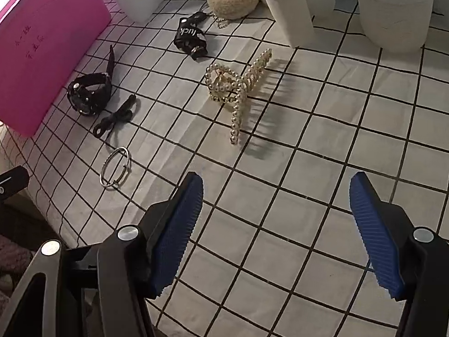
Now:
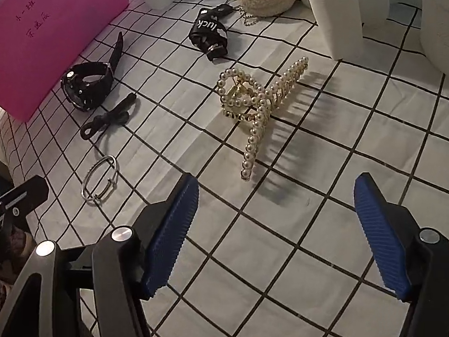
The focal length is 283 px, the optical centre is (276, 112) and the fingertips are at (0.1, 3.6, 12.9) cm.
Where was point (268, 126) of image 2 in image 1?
[246, 104]
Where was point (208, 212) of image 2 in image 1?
[210, 174]
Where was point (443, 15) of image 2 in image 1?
[372, 3]
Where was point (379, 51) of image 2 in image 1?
[328, 37]
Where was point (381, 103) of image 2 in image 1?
[331, 76]
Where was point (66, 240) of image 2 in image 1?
[90, 225]
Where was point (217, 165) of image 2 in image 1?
[211, 139]
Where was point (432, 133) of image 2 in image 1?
[373, 94]
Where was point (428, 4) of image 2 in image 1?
out of view
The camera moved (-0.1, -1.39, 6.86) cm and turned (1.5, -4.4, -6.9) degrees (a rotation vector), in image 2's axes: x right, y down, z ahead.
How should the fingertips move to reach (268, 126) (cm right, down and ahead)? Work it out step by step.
In image 1: (246, 104)
Lens distortion: small
Corrected for the turn = (246, 104) rotated by (-1.5, 4.4, 6.9) degrees = (269, 109)
Disparity in y = 109 - 126 = -17 px
Pixels from centre = 109 - 112 = -3 px
Depth = (focal length * move down - pixels from centre * move ahead) / disparity = (283 * (-1.39) - (-3) * 6.86) / (-17) = (-393.37 - (-20.58)) / (-17) = -372.79 / (-17) = 21.9 cm
Right of the camera = (x - centre x) * depth / focal length = (268 - 276) * 21.9 / 283 = -0.6 cm
Down from the camera = (y - centre y) * depth / focal length = (126 - 112) * 21.9 / 283 = 1.1 cm
Offset = (right, down, depth) - fingertips = (-0.6, 1.1, 21.9) - (0.1, 3.6, 12.9) = (-0.7, -2.5, 9.0) cm
Between the fingers? no
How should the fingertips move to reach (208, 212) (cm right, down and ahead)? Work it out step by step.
In image 1: (210, 174)
Lens distortion: too large to triangulate
Estimated depth: about 19.1 cm
Right of the camera: about -4.9 cm
Down from the camera: about 7.3 cm
Offset = (right, down, depth) - fingertips = (-4.9, 7.3, 19.1) - (0.1, 3.6, 12.9) = (-5.0, 3.7, 6.2) cm
Between the fingers? no
